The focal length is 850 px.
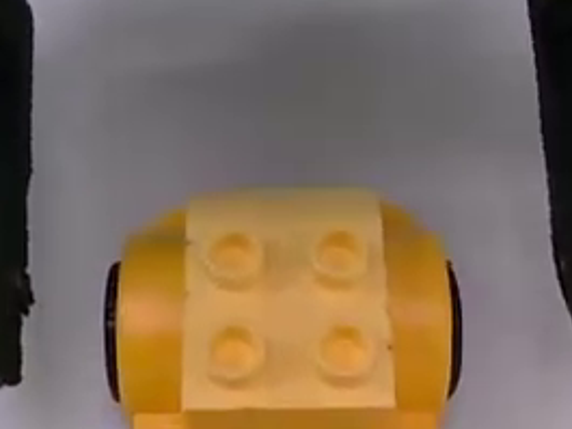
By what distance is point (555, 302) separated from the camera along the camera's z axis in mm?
174

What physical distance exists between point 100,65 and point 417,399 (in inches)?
4.49

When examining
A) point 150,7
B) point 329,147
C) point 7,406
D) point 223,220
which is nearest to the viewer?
point 223,220

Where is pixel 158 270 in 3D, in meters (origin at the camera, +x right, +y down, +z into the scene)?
(-0.020, 0.009, 0.135)

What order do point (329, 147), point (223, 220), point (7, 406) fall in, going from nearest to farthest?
point (223, 220) < point (7, 406) < point (329, 147)

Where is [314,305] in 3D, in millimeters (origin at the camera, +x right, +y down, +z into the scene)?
(4, 14, 129)

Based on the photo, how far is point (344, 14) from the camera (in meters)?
0.216

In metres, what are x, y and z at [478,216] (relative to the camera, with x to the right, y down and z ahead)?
(0.041, 0.001, 0.185)

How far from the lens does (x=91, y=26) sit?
8.35 inches

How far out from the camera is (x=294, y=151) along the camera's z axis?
0.193m

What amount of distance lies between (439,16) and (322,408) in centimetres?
12.5

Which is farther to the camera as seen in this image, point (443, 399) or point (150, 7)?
point (150, 7)

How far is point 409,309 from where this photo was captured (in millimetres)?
136

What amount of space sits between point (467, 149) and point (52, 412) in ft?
0.348

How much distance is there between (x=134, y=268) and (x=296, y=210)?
0.091 feet

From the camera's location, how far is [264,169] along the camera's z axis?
0.191m

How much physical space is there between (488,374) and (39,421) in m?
0.088

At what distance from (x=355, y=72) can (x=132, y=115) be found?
2.08 inches

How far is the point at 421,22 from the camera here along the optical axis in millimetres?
215

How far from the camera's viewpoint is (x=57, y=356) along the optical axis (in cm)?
16.5

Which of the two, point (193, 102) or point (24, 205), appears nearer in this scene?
point (24, 205)

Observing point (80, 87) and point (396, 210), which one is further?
point (80, 87)

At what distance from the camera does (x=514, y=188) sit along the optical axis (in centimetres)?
18.9
